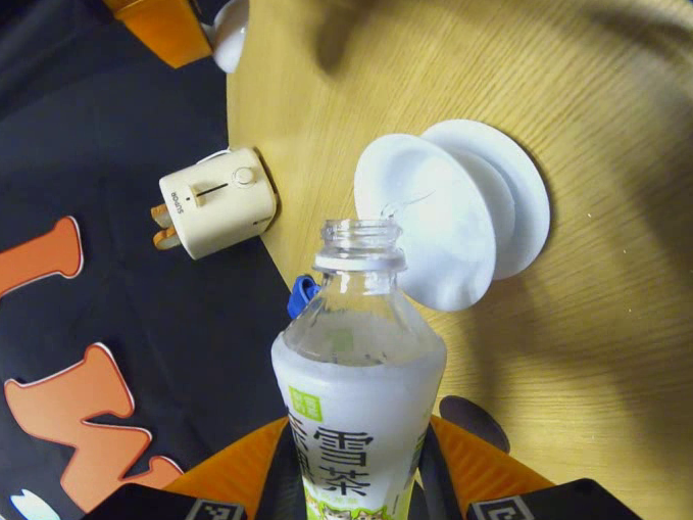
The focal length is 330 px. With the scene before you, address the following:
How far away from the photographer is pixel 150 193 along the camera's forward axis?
0.545m

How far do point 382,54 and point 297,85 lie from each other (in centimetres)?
11.3

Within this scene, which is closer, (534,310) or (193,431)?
(534,310)

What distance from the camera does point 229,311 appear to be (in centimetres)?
54.8

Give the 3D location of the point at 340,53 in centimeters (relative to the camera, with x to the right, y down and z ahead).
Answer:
(-0.5, -15.1, 17.1)

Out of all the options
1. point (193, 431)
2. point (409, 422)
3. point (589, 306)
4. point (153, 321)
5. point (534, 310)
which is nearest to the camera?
point (409, 422)

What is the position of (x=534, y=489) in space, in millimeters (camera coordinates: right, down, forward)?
(55, 75, 60)

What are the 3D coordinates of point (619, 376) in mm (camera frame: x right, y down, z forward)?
(127, 58, 103)

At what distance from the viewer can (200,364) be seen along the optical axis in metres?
0.488

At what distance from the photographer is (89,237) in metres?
0.470

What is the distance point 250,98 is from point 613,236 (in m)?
0.387

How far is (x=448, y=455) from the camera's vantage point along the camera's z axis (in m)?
0.092

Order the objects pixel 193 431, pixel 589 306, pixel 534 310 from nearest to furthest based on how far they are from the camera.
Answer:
1. pixel 589 306
2. pixel 534 310
3. pixel 193 431

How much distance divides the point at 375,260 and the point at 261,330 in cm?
51.1

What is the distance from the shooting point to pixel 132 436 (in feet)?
1.245

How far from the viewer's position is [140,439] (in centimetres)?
38.3

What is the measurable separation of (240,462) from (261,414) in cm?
45.9

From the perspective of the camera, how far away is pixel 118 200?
511 mm

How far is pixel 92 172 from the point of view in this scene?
49.1 centimetres

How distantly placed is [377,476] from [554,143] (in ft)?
0.495

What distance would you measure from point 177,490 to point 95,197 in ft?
2.126

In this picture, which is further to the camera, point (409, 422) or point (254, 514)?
point (409, 422)

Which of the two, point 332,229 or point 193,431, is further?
point 193,431
